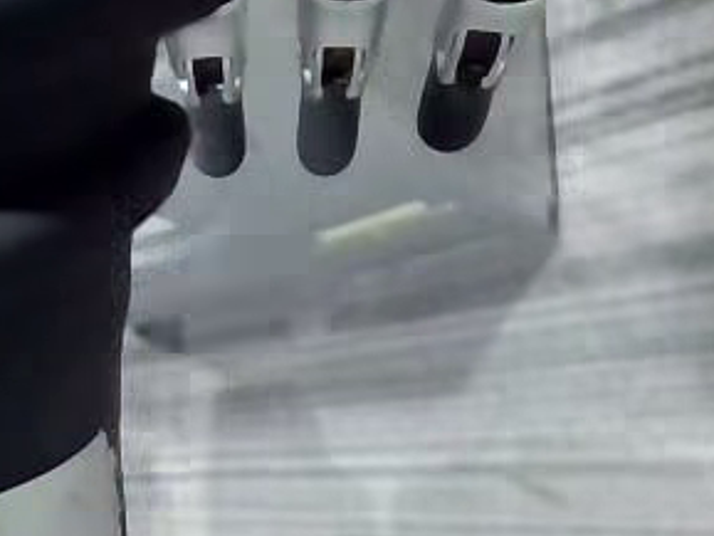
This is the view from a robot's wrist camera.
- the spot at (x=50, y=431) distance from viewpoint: 0.065 m
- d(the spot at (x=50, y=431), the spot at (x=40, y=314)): 0.014 m
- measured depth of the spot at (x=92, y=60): 0.051 m
